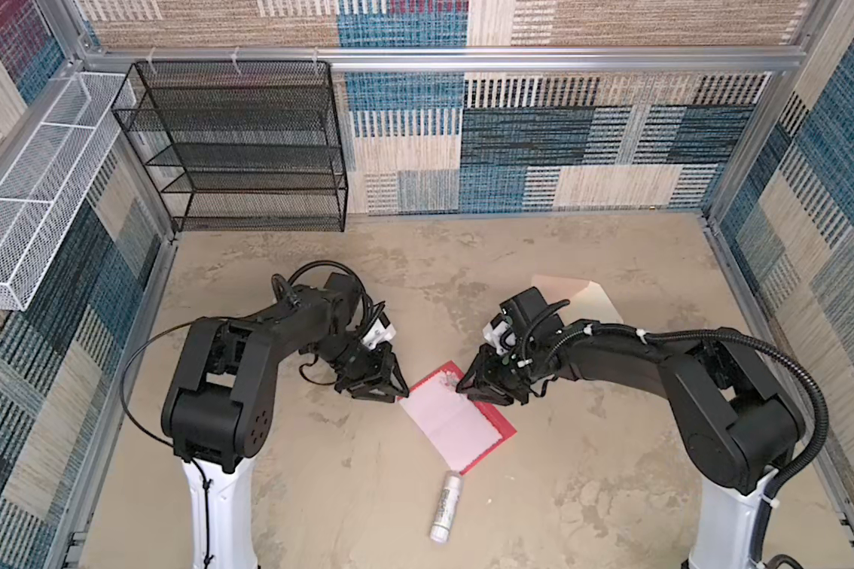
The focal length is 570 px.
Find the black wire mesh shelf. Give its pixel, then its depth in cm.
(230, 146), 111.7 cm
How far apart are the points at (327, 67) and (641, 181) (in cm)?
68.9
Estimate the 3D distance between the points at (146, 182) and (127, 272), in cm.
18.8
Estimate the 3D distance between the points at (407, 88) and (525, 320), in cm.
48.8
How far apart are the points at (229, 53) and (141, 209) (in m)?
0.419
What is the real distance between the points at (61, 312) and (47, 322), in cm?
3.5
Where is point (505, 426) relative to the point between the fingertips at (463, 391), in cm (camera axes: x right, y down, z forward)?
6.8, 5.3, -1.8
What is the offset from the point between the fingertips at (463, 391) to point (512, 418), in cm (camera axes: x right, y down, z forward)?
7.7, 3.9, -2.5
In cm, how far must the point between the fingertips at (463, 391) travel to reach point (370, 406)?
15.6
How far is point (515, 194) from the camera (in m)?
1.234
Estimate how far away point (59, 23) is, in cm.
88.6
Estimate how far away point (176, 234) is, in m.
1.239
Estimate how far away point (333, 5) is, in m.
0.905
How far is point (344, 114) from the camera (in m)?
1.071
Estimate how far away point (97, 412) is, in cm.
99.8
